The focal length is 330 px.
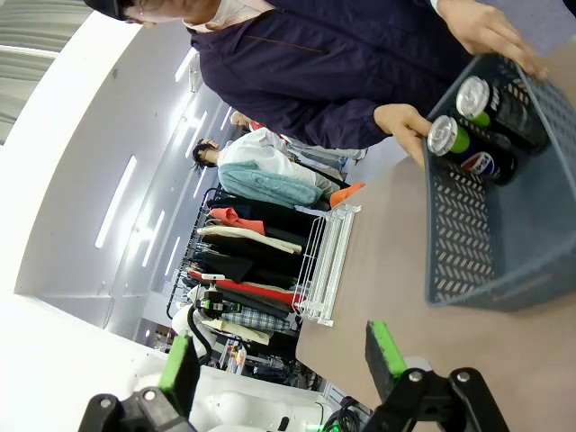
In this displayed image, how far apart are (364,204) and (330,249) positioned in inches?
8.81

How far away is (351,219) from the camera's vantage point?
1.03 meters

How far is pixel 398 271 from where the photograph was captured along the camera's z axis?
26.26 inches

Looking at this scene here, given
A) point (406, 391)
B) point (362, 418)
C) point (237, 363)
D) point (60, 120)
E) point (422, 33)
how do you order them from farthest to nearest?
point (237, 363) > point (60, 120) > point (362, 418) > point (422, 33) > point (406, 391)

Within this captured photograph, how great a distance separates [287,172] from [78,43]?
6.486 feet

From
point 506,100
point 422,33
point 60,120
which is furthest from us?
point 60,120

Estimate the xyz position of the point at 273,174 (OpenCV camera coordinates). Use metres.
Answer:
(-0.106, -0.330, 2.206)

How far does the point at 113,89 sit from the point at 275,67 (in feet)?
7.93

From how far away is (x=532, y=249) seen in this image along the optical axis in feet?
1.11

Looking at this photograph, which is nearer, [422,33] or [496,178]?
[496,178]

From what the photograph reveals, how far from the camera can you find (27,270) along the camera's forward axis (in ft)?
6.16

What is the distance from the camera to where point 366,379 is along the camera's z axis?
2.034ft

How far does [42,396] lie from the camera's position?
1.03m

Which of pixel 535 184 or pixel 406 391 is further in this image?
pixel 535 184

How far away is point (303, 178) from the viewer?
7.475 feet

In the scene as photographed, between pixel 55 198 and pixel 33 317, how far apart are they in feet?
3.10

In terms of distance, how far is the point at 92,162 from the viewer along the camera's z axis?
2.42 metres

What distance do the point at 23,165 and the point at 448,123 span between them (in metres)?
2.45

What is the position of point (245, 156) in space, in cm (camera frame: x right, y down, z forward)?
(-30.0, -45.8, 220.7)

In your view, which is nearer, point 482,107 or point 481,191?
point 482,107

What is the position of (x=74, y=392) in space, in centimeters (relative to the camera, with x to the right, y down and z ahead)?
(-103.1, 82.0, 116.9)

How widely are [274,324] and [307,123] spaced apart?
4.639 feet

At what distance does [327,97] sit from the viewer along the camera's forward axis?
62.8 cm
